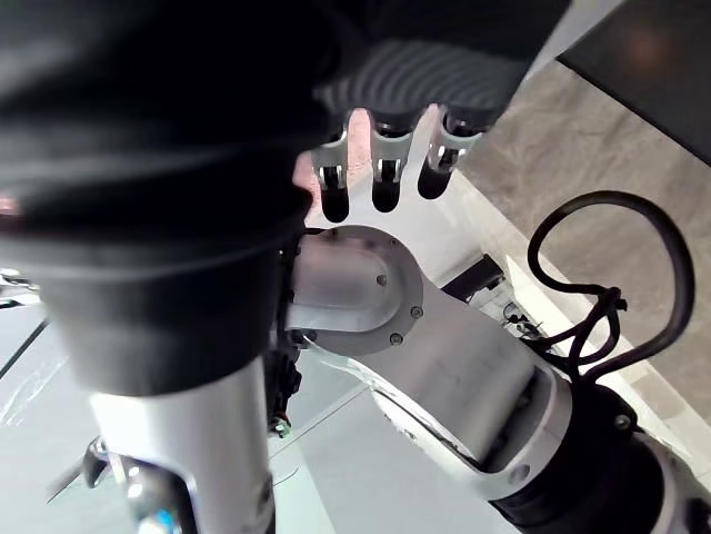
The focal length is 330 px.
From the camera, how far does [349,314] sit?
0.176 m

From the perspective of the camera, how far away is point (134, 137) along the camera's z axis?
0.135 ft

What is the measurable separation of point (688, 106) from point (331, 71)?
18.58 inches

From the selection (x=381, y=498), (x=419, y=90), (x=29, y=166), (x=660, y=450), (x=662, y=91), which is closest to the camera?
(x=29, y=166)

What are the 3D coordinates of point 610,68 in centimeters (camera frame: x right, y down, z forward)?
(29.8, -23.7, 37.4)

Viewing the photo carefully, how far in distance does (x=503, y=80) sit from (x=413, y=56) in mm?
21

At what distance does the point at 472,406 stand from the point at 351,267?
9.6 centimetres

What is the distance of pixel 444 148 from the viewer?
14.6 centimetres

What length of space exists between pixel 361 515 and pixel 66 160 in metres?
1.118

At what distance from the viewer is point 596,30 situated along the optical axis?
1.265 feet

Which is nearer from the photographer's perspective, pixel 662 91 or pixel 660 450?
pixel 660 450

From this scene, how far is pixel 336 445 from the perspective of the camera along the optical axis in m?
0.996

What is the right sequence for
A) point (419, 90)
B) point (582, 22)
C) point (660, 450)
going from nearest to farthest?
point (419, 90) → point (582, 22) → point (660, 450)

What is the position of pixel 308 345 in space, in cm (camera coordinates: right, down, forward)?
(-2.1, 3.7, 18.4)

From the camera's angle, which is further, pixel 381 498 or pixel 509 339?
pixel 381 498

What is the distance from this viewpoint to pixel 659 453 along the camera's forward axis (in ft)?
0.532

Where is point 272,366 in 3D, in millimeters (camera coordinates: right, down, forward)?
(-40, 47, 181)

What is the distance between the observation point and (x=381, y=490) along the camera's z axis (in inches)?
36.52

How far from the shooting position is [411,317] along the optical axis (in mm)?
178

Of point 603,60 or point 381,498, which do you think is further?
point 381,498

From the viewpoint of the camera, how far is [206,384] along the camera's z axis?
0.063m
